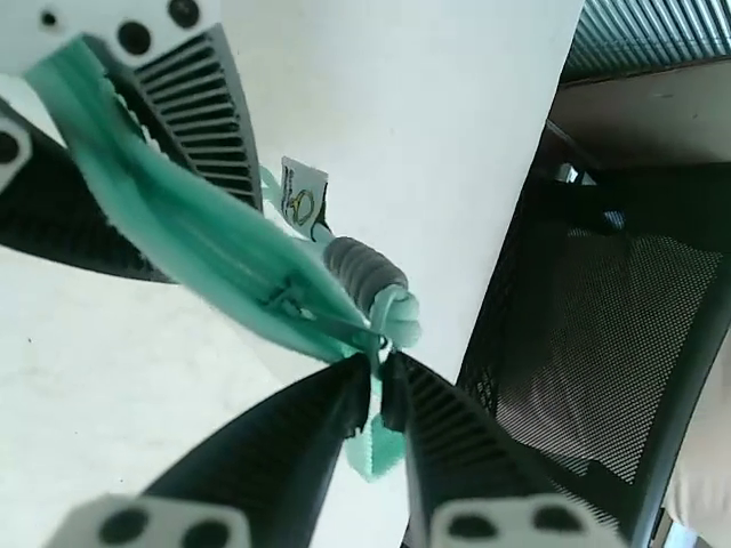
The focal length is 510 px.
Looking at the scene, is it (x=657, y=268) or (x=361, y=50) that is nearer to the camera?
(x=361, y=50)

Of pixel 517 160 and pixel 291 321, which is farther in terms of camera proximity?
pixel 517 160

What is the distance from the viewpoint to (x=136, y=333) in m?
0.293

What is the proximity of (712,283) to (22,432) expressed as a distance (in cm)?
58.9

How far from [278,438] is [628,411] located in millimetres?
550

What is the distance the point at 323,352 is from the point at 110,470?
241 millimetres

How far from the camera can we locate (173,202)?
132 millimetres

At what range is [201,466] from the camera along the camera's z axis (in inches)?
3.54

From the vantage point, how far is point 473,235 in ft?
1.390

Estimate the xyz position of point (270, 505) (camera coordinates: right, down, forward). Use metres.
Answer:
(-0.017, 0.037, 0.083)

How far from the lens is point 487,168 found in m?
0.408

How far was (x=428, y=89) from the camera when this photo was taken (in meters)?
0.353

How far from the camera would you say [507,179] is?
16.74 inches

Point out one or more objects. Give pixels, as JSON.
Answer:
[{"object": "grey cord wrap", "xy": [366, 268]}, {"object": "small white label", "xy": [303, 188]}, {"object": "black mesh chair", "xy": [594, 297]}]

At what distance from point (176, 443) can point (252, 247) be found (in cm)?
24.4

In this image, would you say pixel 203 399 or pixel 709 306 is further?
pixel 709 306

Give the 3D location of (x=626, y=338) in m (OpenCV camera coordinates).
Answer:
(0.276, 0.070, 0.566)

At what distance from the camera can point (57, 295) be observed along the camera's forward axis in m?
0.262
